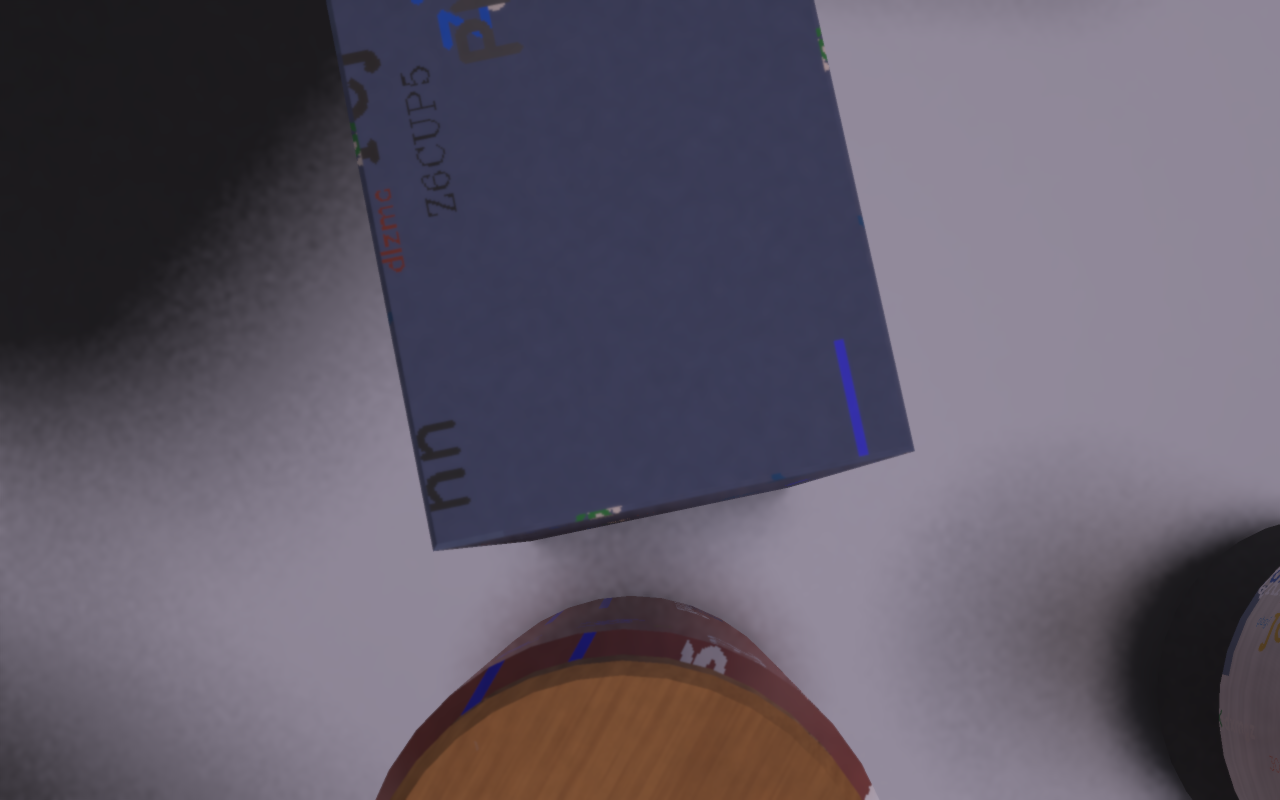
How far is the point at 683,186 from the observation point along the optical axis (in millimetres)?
203

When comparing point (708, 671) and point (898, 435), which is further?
point (708, 671)

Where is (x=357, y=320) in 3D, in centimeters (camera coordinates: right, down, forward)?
(-7.1, -2.0, 37.8)

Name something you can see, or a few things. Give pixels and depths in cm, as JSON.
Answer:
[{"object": "box", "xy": [615, 256], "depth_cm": 20.2}]

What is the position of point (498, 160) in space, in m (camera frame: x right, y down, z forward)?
(-0.019, -0.032, 0.203)

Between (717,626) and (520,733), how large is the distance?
0.096 meters

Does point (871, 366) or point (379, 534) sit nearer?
point (871, 366)

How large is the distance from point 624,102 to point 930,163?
7.62 inches

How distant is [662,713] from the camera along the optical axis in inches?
8.78

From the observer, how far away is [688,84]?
204mm

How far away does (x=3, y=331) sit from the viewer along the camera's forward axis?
378 mm

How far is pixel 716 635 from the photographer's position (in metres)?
0.273

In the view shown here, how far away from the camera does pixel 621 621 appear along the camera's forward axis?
26.5 centimetres

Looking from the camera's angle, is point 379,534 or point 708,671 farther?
point 379,534

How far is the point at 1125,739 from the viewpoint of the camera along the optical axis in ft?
1.210

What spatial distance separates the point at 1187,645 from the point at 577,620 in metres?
0.157

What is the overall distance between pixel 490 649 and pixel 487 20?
0.201 m

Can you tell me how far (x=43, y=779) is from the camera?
369 millimetres
